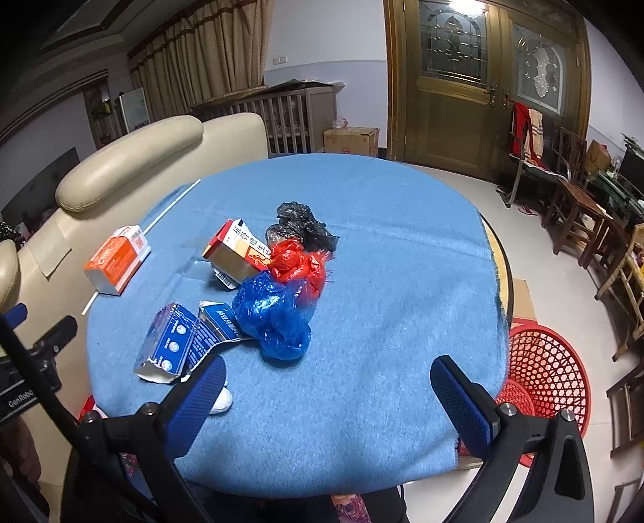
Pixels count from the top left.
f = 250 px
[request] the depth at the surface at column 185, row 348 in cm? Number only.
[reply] 22.9
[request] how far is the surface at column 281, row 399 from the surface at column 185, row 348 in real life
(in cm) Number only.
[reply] 11.8
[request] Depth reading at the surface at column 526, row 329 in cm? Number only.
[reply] 27.9
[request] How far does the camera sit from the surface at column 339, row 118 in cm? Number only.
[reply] 221.0
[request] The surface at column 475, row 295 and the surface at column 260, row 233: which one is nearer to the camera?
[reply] surface at column 475, row 295
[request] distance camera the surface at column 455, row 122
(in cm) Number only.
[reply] 181.6
